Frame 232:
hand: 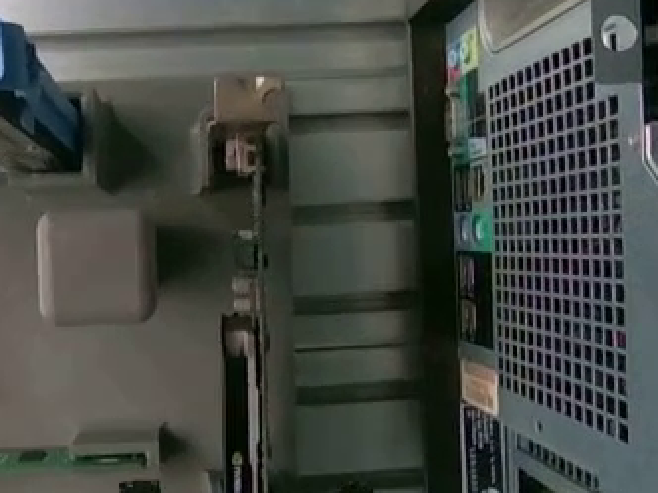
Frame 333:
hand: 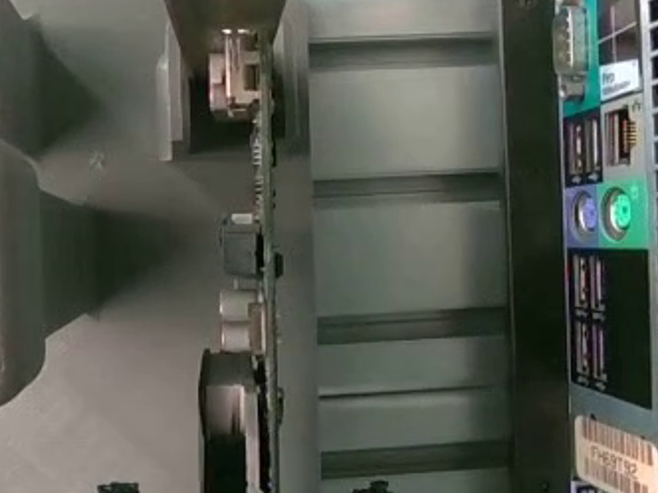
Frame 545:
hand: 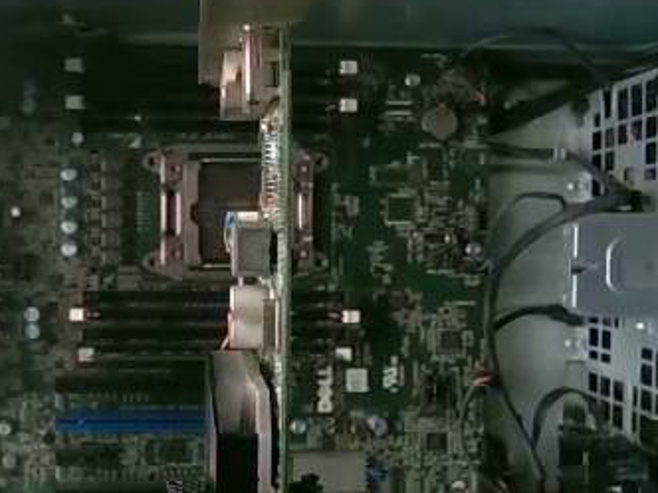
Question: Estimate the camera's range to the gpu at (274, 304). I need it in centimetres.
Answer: About 14.7 cm.

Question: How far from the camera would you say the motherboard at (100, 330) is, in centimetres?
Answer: About 41.5 cm.

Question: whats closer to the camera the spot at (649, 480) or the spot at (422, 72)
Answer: The spot at (649, 480).

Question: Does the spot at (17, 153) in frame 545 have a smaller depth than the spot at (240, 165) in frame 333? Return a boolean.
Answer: False

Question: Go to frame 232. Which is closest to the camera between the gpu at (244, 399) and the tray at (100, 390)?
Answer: The gpu.

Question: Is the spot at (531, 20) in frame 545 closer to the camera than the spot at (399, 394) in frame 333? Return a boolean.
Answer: False

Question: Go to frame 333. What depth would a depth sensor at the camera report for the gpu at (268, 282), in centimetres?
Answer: About 14.2 cm.

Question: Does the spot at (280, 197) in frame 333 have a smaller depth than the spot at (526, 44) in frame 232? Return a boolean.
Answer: True

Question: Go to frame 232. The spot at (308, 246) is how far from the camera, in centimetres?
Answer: About 34.6 cm.

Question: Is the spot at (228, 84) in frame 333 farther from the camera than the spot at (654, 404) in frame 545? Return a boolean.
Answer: False

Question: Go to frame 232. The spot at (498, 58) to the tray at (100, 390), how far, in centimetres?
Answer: About 20.5 cm.

